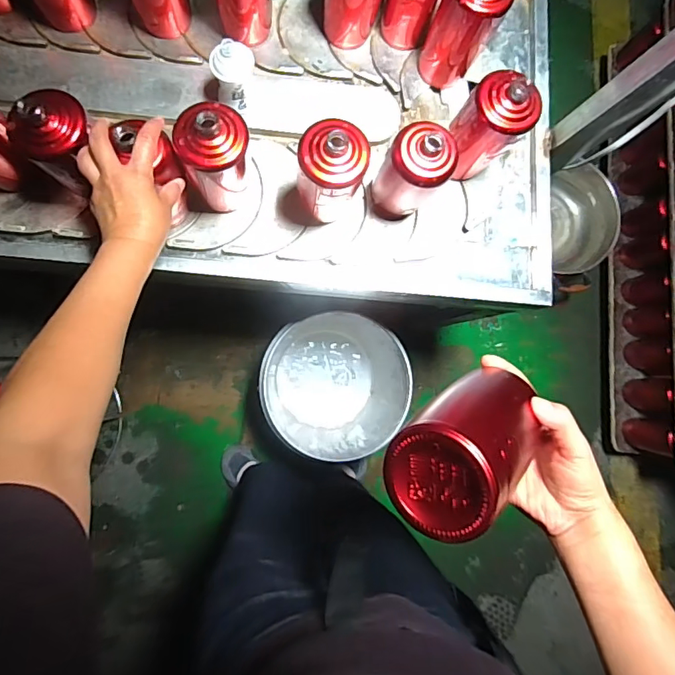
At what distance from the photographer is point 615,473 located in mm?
1476

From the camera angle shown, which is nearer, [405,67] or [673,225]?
[405,67]

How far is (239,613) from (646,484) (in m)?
1.391

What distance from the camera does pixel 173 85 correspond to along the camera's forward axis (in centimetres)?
67.1

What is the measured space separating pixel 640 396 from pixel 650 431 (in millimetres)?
92

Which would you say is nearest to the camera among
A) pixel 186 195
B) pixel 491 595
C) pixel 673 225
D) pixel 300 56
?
pixel 186 195

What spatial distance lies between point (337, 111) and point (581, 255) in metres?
0.970

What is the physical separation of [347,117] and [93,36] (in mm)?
403

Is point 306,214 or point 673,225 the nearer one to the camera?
point 306,214

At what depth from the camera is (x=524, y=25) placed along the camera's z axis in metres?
0.755

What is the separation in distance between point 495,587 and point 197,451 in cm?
88.1

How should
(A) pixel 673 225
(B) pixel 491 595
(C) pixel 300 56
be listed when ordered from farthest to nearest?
1. (B) pixel 491 595
2. (A) pixel 673 225
3. (C) pixel 300 56

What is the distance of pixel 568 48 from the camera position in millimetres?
1661

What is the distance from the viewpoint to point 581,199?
4.412ft

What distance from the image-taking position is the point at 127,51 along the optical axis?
0.677 m

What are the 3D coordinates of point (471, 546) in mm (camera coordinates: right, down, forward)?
(359, 549, 1418)

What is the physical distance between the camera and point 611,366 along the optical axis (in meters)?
1.387

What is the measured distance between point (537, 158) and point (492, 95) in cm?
21.4

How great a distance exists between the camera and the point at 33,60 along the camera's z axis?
0.651 metres

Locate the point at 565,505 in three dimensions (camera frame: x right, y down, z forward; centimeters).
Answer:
(18.5, 13.2, 42.2)

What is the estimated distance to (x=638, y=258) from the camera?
142.5 cm

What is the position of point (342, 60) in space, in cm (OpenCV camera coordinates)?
(0.8, -43.5, 71.0)

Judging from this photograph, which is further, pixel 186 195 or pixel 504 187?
pixel 504 187
